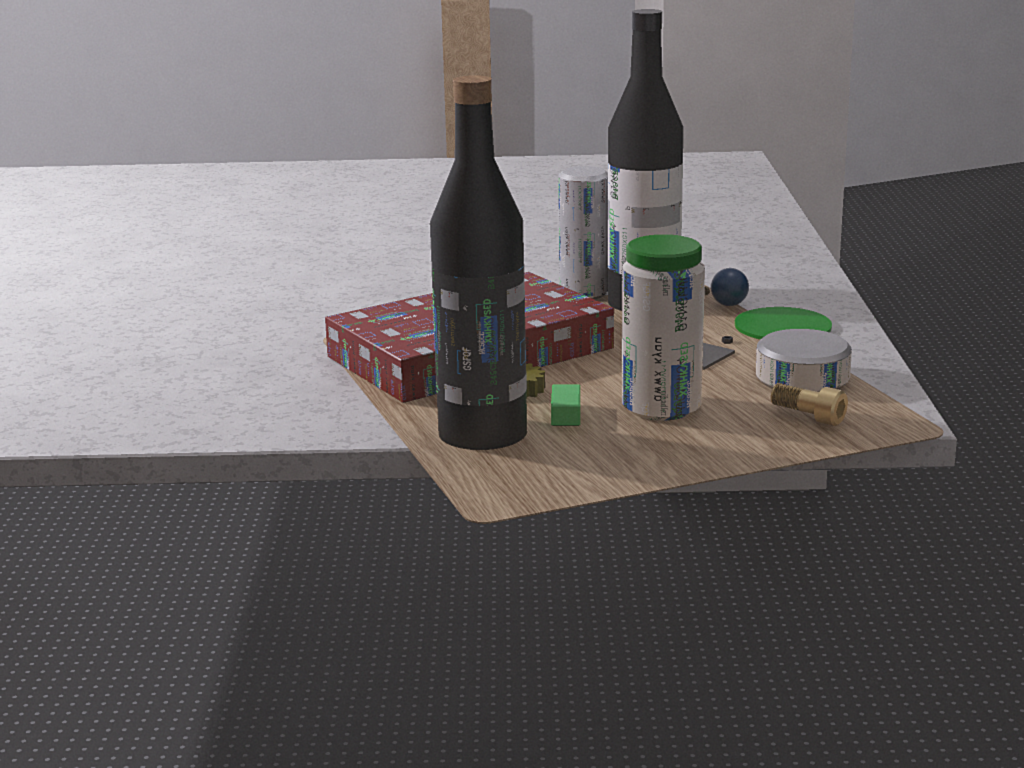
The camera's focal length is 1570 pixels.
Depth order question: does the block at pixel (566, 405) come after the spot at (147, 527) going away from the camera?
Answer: No.
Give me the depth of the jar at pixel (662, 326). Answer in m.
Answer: 1.32 meters.
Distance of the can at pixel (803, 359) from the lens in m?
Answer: 1.39 meters.
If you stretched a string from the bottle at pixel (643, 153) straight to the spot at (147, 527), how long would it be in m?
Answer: 1.49 meters.
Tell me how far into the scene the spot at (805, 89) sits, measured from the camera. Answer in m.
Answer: 2.55 meters.
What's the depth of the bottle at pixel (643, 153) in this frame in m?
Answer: 1.55 meters.
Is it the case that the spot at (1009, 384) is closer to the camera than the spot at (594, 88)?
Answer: Yes.
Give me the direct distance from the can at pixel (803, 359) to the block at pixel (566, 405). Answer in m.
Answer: 0.22 meters.
